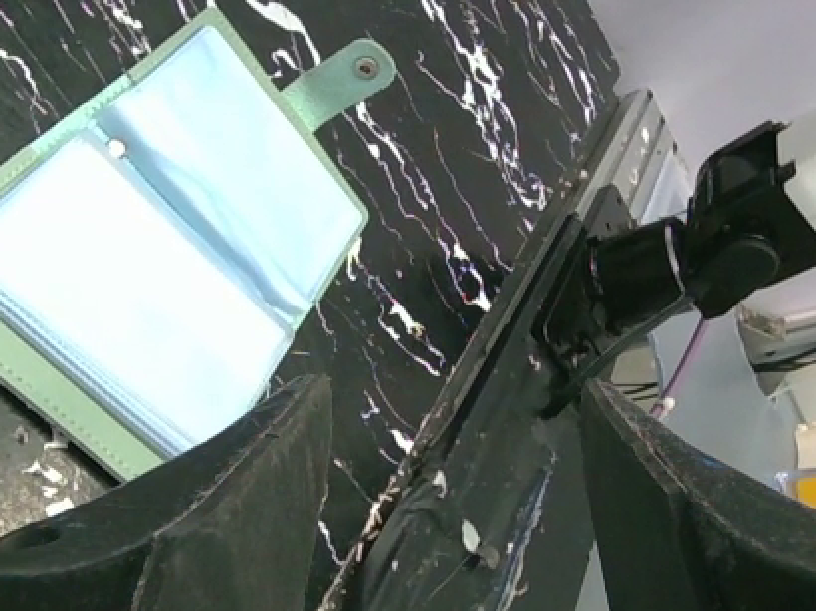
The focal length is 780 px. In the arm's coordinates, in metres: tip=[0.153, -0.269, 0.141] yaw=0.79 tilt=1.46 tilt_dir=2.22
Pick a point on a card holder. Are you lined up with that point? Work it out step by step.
Card holder: pixel (134, 269)
Spot straight below the gripper: (89, 505)
Offset right in the image ≈ -0.010 m (measured in the arm's xy plane; from this camera angle, the point appears right of the landing spot)
Offset up in the image ≈ 0.067 m
Image right, in the arm's axes = (cos(yaw), sin(yaw)) = (cos(0.79), sin(0.79)) = (0.704, 0.710)
Image up, in the arm's axes = (-sin(yaw), cos(yaw)) = (-0.710, 0.704)
Move = offset right × image right + offset up × image up = -0.010 × (0.704, 0.710) + 0.067 × (-0.710, 0.704) = (-0.055, 0.040) m
Goal = tip + move = (0.153, -0.269) + (-0.055, 0.040) = (0.098, -0.229) m
Length of the move = √((-0.055)² + 0.040²) = 0.068 m
Lined up (within 0.02 m)? 0.068 ≥ 0.02, so no
